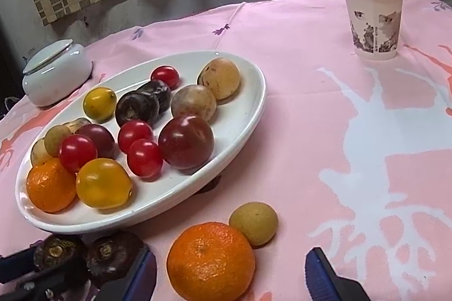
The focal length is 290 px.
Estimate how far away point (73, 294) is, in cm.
17.0
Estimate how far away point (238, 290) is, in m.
0.138
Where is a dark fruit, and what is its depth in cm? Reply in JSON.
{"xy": [111, 256], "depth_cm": 15.4}
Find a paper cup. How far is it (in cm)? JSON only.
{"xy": [374, 2], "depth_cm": 22.5}
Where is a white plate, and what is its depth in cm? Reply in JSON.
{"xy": [237, 117], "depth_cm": 24.8}
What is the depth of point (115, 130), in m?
0.292
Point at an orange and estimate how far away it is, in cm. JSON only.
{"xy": [211, 260], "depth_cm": 13.6}
